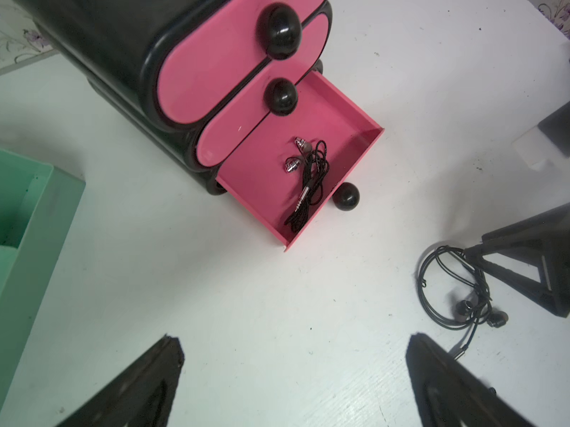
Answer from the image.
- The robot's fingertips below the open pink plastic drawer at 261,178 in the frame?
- yes
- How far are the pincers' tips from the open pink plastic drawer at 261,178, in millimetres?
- 217 mm
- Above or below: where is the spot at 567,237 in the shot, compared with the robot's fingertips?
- above
